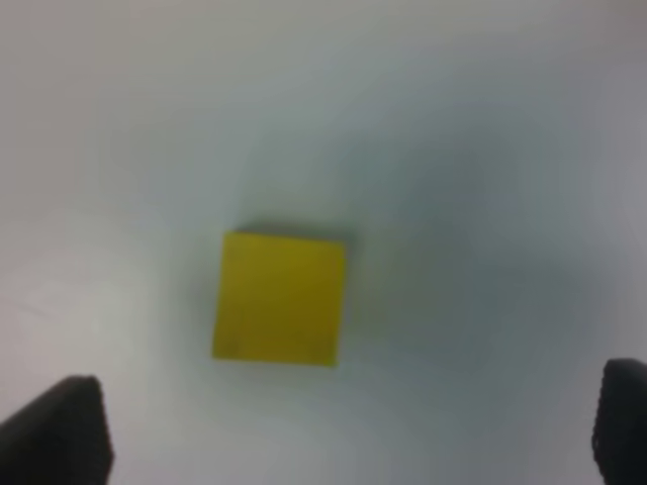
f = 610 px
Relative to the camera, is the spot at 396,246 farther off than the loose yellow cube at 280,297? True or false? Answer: True.
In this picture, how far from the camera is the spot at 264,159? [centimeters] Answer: From the viewpoint of this photo, the spot at 264,159 is 22.8 cm away.
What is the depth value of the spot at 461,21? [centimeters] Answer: In this image, the depth of the spot at 461,21 is roughly 24.0 cm.
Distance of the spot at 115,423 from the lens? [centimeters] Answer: The spot at 115,423 appears at a camera distance of 21.8 cm.
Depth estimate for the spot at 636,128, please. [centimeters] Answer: The spot at 636,128 sits 24.7 cm from the camera.
